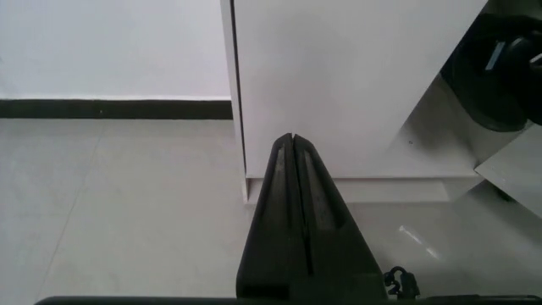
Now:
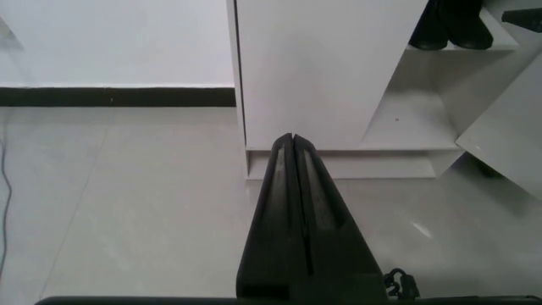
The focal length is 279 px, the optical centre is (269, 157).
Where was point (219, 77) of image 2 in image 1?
[216, 89]
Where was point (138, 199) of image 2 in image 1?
[128, 224]
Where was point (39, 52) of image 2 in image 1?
[19, 63]
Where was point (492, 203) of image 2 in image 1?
[510, 232]
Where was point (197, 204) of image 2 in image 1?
[192, 230]
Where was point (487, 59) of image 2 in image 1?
hidden
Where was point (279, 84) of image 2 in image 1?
[282, 115]
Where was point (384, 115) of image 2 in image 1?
[397, 138]
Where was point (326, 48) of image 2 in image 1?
[337, 79]
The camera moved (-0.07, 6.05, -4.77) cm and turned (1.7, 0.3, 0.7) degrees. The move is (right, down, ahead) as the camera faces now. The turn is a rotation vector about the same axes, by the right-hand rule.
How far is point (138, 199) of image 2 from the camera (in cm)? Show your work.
In image 1: (128, 224)
Lens distortion: small
Without the rotation = (128, 224) rotated by (-1.7, -0.3, -0.7) degrees = (126, 235)
Shift in y = 235 - 199 = 36 px
Pixels from centre = 235 - 157 = 78 px
Depth = (focal length * move down - pixels from centre * move ahead) / shift = (279 * 6.05 - 78 * (-4.77)) / 36 = (1687.95 - (-372.06)) / 36 = 2060.01 / 36 = 57.2 cm
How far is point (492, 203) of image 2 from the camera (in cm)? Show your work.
In image 1: (510, 232)
Lens distortion: small
Without the rotation = (510, 232) rotated by (-1.7, -0.3, -0.7) degrees = (510, 238)
Shift in y = 238 - 203 = 35 px
Pixels from centre = 238 - 157 = 81 px
Depth = (focal length * move down - pixels from centre * move ahead) / shift = (279 * 6.05 - 81 * (-4.77)) / 35 = (1687.95 - (-386.37)) / 35 = 2074.32 / 35 = 59.3 cm
